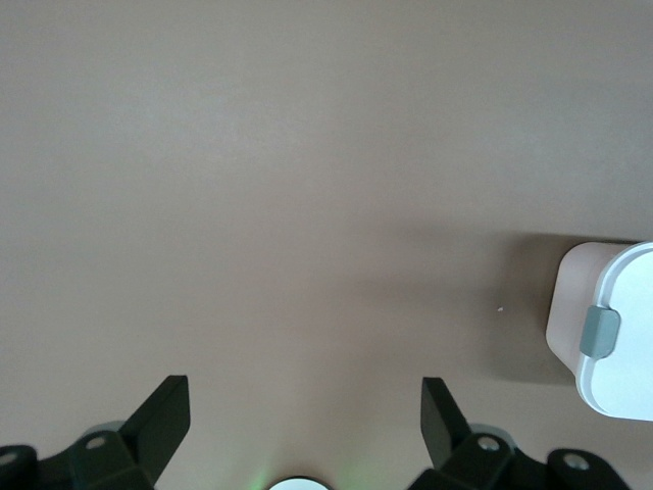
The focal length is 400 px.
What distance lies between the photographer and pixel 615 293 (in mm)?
479

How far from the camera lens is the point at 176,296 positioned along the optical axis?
2.102ft

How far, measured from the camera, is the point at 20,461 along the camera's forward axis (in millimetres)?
97

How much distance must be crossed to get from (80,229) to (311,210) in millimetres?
367

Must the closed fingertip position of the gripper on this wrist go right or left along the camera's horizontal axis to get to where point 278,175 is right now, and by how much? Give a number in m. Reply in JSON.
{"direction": "left", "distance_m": 0.068}

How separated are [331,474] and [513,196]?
0.570 meters

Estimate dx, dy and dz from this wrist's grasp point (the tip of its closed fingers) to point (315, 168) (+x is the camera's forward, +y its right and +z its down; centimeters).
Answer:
(43.7, -1.1, -18.4)

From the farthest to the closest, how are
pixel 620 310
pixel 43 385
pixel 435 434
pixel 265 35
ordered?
pixel 43 385 > pixel 265 35 > pixel 620 310 > pixel 435 434

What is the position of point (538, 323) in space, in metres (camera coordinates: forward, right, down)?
(0.650, 0.345, 0.122)

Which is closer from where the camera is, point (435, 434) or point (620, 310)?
point (435, 434)

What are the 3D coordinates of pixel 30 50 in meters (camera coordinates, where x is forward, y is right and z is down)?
(0.568, -0.433, -0.287)

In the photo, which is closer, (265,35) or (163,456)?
(163,456)

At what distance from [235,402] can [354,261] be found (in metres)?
0.321

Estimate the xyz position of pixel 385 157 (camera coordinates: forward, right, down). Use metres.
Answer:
(0.598, 0.084, -0.139)

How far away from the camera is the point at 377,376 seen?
669 millimetres

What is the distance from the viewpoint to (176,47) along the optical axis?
22.33 inches

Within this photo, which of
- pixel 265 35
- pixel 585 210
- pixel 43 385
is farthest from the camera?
pixel 43 385

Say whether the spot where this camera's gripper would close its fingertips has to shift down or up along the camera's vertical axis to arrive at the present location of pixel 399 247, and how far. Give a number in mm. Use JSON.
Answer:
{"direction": "up", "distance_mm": 65}

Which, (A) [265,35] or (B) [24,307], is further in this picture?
(B) [24,307]

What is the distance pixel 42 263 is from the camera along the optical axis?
0.630 meters

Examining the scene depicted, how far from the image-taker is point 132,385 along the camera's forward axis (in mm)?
672

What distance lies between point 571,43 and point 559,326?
0.415m

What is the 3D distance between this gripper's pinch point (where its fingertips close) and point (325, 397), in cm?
54.7

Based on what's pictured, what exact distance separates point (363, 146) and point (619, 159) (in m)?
0.393

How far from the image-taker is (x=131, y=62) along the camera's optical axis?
57.1 centimetres

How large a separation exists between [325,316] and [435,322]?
18.0 centimetres

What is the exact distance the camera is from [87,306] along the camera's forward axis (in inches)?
25.36
